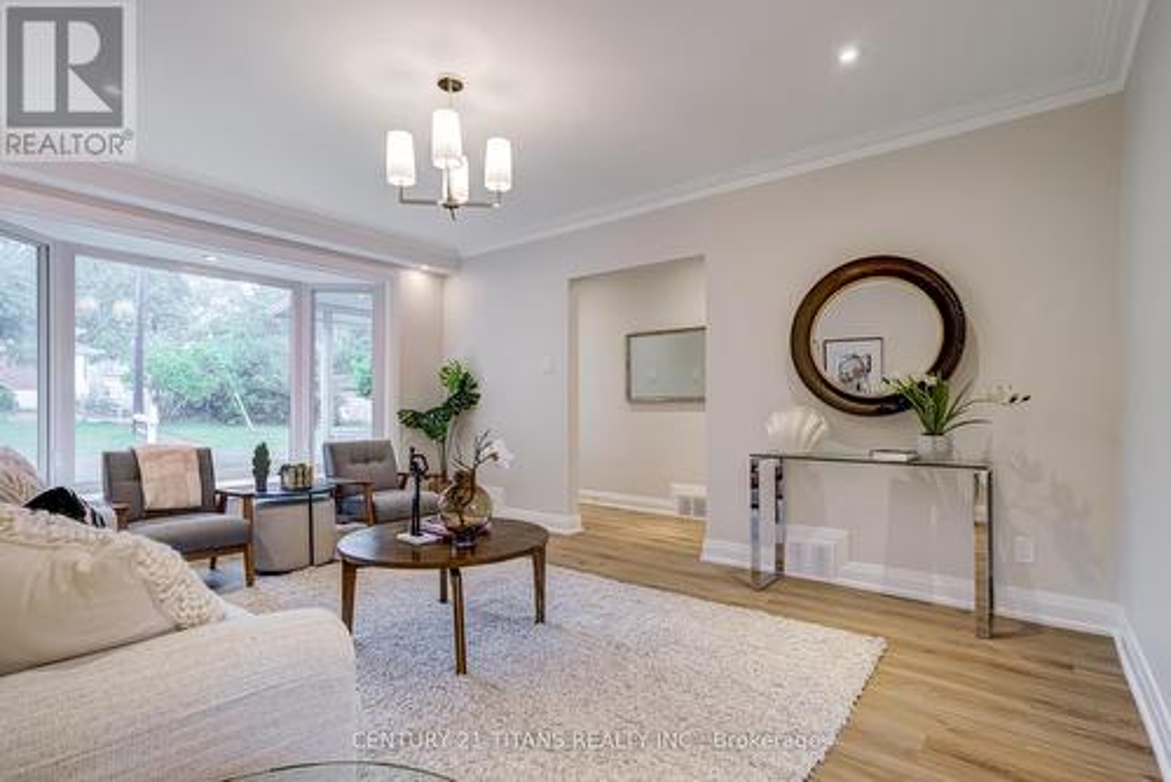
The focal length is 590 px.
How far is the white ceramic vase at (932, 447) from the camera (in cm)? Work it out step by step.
Edges: (916, 447), (952, 447)
True span ≈ 18.8 cm
Span in the image = 952 − 916 = 36 px
Depth = focal length × true span / span in the image = 590 × 18.8 / 36 = 308.1 cm
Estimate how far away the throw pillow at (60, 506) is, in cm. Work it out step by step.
Edges: (24, 504), (106, 524)
True span ≈ 29.3 cm
Span in the image = √((106 − 24)² + (524 − 504)²) = 84 px
Depth = focal length × true span / span in the image = 590 × 29.3 / 84 = 205.8 cm
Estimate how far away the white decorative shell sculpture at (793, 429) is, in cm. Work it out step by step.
Edges: (765, 429), (828, 429)
True span ≈ 38.3 cm
Span in the image = 828 − 765 = 63 px
Depth = focal length × true span / span in the image = 590 × 38.3 / 63 = 358.7 cm
